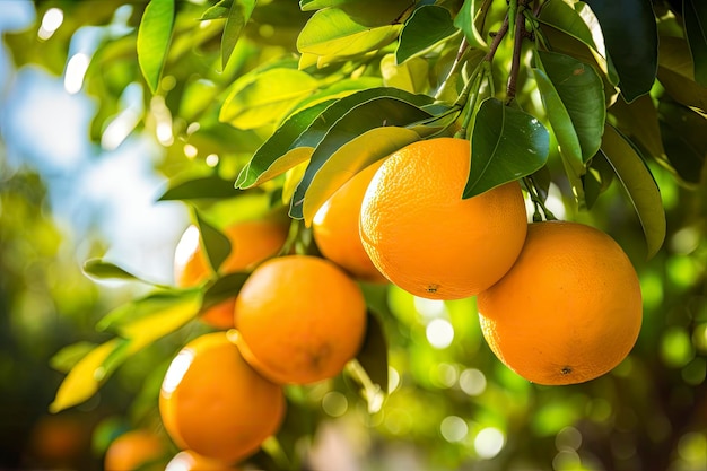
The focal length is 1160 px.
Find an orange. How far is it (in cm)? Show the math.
Position in the image: (564, 306)
Edges: (515, 371), (613, 240)
Size in pixels = √((613 - 515)² + (371 - 240)²) = 164 px
True size ≈ 7.7 cm
Depth = focal length × true size / size in pixels = 1160 × 7.7 / 164 = 54.5 cm
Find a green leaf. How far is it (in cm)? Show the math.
Position in the image: (311, 134)
Edges: (236, 180), (428, 96)
Size in pixels = √((428 - 236)² + (180 - 96)²) = 210 px
True size ≈ 10.0 cm
Depth = focal length × true size / size in pixels = 1160 × 10.0 / 210 = 55.2 cm
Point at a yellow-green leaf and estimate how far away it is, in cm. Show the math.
Position in the image: (352, 163)
Edges: (303, 203), (404, 128)
Size in pixels = √((404 - 303)² + (203 - 128)²) = 126 px
True size ≈ 5.9 cm
Depth = focal length × true size / size in pixels = 1160 × 5.9 / 126 = 54.3 cm
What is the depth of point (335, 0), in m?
0.585
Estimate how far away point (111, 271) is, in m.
0.761
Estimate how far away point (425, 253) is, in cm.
51.8
